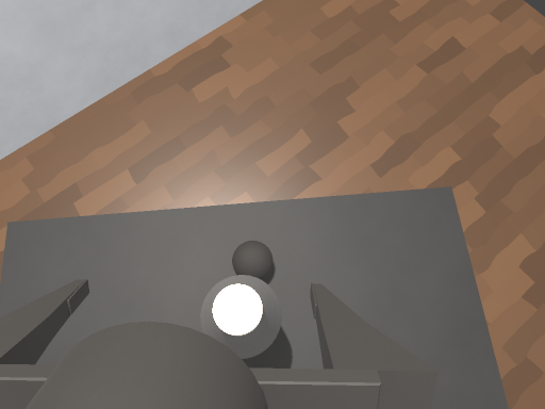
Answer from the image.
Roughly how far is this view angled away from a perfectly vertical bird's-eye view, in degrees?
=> 19
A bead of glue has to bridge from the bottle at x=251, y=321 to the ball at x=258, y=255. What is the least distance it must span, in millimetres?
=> 10
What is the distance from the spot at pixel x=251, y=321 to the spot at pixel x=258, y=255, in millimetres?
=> 141
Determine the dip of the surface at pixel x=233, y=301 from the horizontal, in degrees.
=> 0
